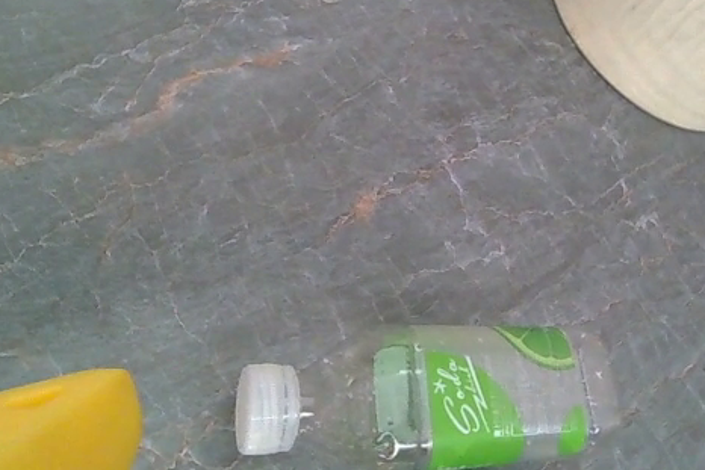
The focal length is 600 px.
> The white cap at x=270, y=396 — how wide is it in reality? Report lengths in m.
0.023
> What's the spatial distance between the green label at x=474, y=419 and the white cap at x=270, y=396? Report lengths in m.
0.077
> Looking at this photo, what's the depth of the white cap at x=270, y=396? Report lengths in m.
0.213
